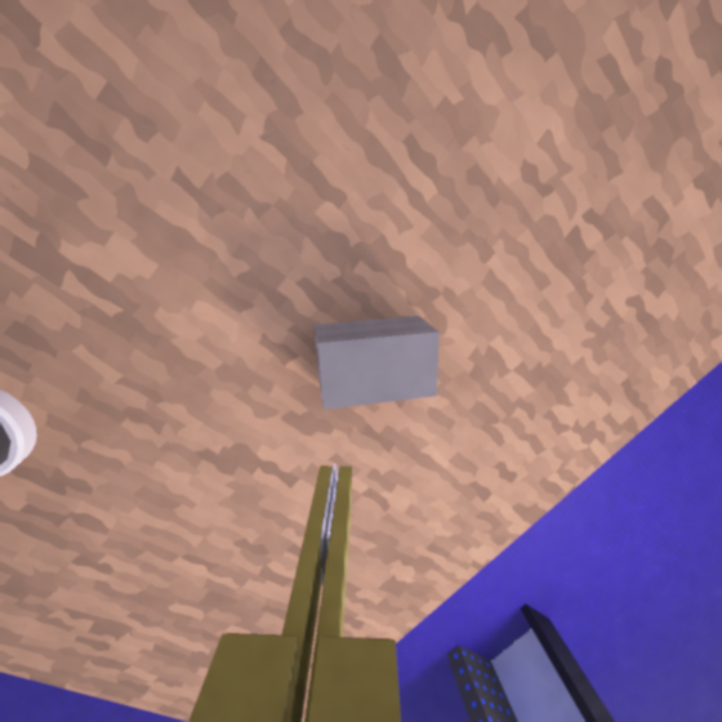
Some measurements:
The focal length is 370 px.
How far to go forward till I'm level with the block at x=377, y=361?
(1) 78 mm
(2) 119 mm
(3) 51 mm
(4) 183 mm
4
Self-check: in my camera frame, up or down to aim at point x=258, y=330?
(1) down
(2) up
2
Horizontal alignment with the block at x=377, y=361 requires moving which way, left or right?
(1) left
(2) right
2
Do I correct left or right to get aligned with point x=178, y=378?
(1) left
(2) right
1
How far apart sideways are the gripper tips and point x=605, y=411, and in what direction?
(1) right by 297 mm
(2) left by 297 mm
1
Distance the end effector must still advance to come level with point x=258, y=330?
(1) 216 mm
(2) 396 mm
1
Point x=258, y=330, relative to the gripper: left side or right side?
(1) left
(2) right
1
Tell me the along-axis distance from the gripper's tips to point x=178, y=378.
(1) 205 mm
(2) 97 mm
1
